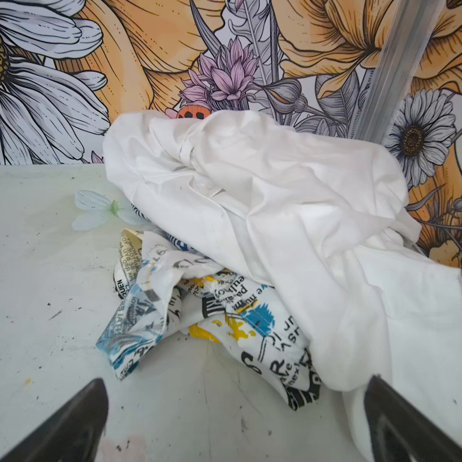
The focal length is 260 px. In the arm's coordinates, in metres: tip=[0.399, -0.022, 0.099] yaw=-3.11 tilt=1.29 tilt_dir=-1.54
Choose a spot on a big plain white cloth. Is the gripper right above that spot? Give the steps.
Big plain white cloth: pixel (285, 203)
Where the gripper would land: (228, 452)
Error right in the picture: about 0.036 m
Error up in the picture: about 0.113 m
Picture right, in the arm's axes = (cos(yaw), sin(yaw)) = (cos(-3.11), sin(-3.11)) = (-1.000, -0.032)
Picture up, in the arm's axes = (-sin(yaw), cos(yaw)) = (0.032, -1.000)
Move = error right * picture right + error up * picture up = 0.036 * (-1.000, -0.032) + 0.113 * (0.032, -1.000) = (-0.032, -0.114) m
Goal = tip + move = (0.399, -0.022) + (-0.032, -0.114) = (0.367, -0.136) m
Length of the move = sqrt((-0.032)^2 + (-0.114)^2) = 0.118 m
Lined up (within 0.02 m)? 0.118 >= 0.02, so no
